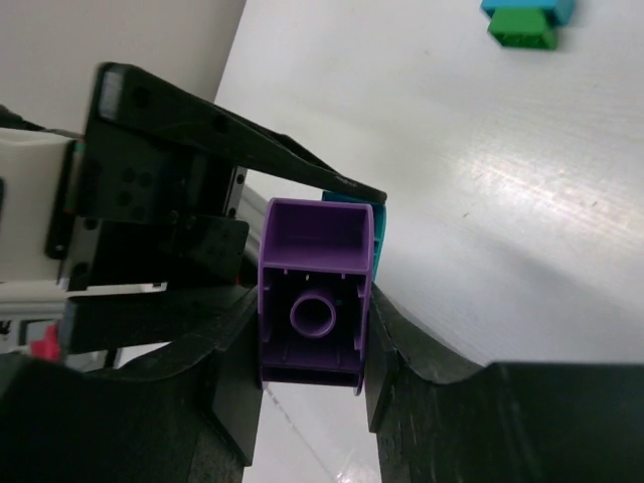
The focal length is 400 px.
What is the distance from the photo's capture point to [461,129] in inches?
14.48

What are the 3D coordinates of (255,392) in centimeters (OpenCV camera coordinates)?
(-2.2, 4.5, 11.4)

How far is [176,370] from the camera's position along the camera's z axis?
0.066m

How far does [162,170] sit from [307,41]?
44.6 centimetres

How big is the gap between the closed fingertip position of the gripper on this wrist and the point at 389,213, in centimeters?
28.0

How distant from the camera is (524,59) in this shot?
33.1 cm

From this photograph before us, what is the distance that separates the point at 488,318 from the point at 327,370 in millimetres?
253

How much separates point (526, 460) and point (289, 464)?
1.760ft

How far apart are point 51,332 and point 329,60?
137.2 centimetres

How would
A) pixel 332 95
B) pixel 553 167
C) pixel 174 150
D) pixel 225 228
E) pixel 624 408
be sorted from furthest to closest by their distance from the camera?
pixel 332 95 > pixel 553 167 > pixel 225 228 > pixel 174 150 > pixel 624 408

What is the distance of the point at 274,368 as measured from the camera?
12.8 centimetres

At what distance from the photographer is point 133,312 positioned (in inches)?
6.47

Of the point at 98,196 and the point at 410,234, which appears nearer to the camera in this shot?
the point at 98,196

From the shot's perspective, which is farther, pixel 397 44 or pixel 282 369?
pixel 397 44

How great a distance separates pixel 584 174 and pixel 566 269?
7.2cm

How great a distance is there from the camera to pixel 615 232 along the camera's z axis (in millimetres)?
275

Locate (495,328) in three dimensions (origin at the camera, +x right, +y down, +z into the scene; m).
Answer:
(0.138, 0.075, 0.328)

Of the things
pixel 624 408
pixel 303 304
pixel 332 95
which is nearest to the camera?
pixel 624 408

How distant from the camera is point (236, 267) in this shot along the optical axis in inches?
9.22

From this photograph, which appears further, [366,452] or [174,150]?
[366,452]

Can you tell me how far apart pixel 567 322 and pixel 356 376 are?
9.31 inches

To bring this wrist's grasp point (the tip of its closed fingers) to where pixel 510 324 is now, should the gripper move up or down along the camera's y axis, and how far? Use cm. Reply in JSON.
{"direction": "down", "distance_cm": 5.1}

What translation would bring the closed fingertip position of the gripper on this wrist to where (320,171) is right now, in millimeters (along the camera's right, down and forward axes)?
(1, -49, 28)

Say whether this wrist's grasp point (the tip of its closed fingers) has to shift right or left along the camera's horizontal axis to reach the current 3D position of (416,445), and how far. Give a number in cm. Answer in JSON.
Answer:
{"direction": "right", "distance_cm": 1.9}

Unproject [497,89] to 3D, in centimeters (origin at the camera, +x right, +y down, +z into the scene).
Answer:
(14.7, -13.2, 34.6)

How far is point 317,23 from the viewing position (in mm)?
535

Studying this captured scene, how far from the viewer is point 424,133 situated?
396 millimetres
